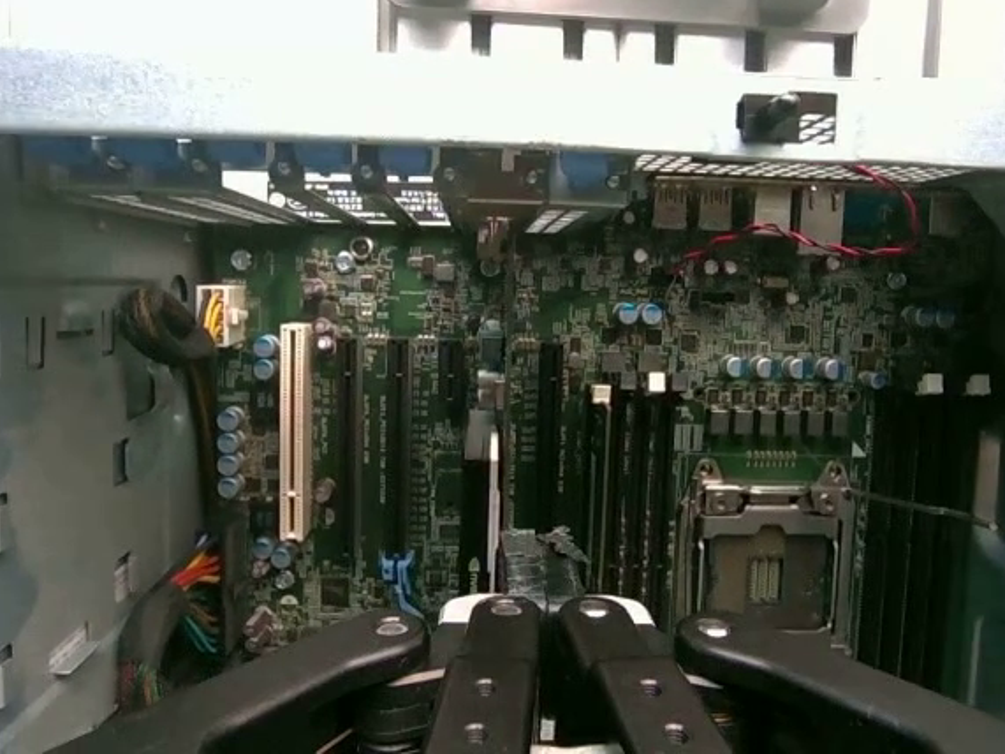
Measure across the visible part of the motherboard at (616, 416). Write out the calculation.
True size ≈ 27.2 cm
Edge pixels: (218, 421), (873, 413)
Size in pixels = √((873 - 218)² + (421 - 413)²) = 655 px
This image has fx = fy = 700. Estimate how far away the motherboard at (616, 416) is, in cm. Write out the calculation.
Depth = focal length × true size / size in pixels = 700 × 27.2 / 655 = 29.1 cm
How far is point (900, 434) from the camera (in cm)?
29.3
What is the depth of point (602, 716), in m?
0.081
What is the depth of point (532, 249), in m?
0.283
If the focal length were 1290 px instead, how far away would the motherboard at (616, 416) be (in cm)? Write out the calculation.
Depth = focal length × true size / size in pixels = 1290 × 27.2 / 655 = 53.6 cm
